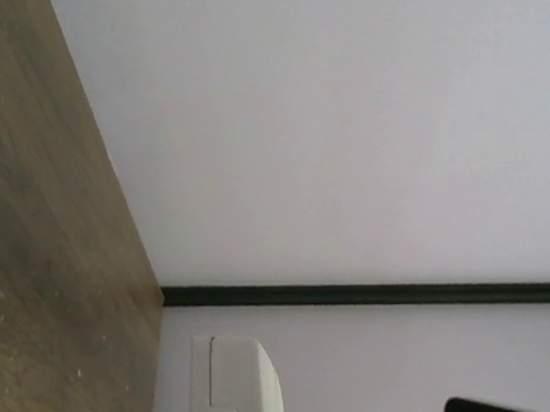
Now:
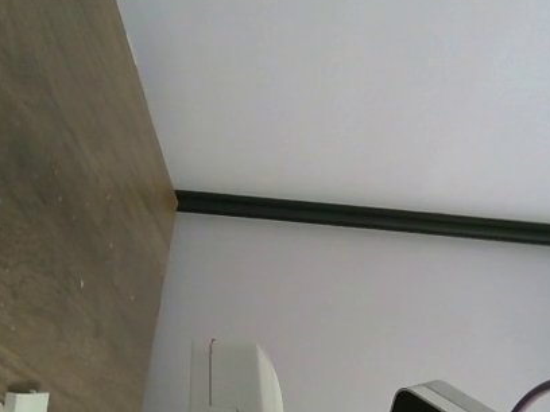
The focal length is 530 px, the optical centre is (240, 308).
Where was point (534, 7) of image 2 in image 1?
[457, 97]
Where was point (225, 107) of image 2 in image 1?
[201, 206]
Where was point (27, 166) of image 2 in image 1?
[27, 264]
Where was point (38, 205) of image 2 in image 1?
[37, 299]
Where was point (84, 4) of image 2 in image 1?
[70, 128]
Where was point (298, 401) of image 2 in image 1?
out of view
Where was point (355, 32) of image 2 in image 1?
[308, 131]
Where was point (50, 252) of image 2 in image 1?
[49, 343]
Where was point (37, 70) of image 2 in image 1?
[33, 183]
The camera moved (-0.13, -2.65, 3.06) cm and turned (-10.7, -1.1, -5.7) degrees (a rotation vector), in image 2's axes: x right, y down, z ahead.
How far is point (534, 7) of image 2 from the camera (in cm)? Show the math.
Same point in image 1: (457, 97)
Lens distortion: too large to triangulate
Depth by eye ≈ 51.7 cm
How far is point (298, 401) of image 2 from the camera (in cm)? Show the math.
Same point in image 1: out of view, so can't triangulate
Depth by eye ≈ 83.4 cm
